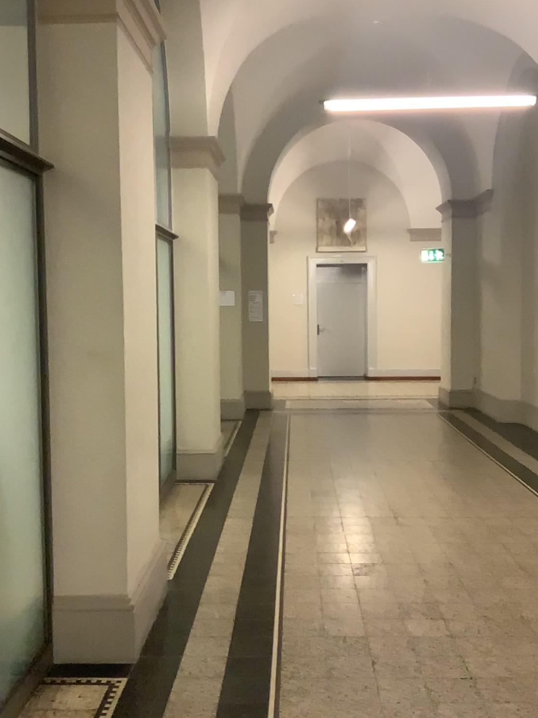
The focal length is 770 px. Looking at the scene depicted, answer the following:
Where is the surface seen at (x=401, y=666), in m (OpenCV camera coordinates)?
(0.57, 1.31, 3.33)

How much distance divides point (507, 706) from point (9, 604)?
201 cm

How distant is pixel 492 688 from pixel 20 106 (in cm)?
315

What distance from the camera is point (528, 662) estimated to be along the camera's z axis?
3342mm

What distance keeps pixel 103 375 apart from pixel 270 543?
202cm

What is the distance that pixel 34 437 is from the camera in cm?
353

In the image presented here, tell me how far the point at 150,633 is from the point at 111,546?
52 cm

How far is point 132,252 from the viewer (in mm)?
3607

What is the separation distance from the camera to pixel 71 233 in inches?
133

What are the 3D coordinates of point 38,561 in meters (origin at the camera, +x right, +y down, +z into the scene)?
(-1.03, 0.90, 3.49)

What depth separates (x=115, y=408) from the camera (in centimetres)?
352

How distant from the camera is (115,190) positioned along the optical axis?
349cm

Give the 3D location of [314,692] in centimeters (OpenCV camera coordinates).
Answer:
(18, 133, 313)

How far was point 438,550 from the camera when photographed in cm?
478

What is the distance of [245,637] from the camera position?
12.0 ft

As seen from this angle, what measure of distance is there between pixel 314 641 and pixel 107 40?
2.84 m

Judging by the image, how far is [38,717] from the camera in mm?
2978
